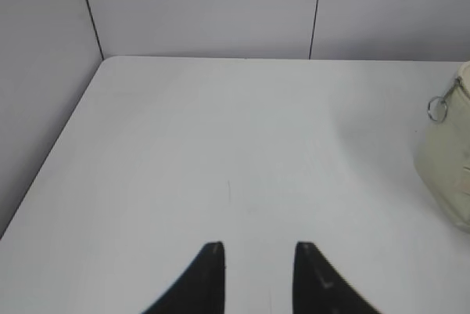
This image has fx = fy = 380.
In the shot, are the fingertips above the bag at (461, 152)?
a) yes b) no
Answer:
b
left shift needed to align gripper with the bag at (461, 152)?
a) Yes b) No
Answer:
b
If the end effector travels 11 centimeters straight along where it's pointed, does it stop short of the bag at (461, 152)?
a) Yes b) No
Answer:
a
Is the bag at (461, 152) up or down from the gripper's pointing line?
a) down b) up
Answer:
a
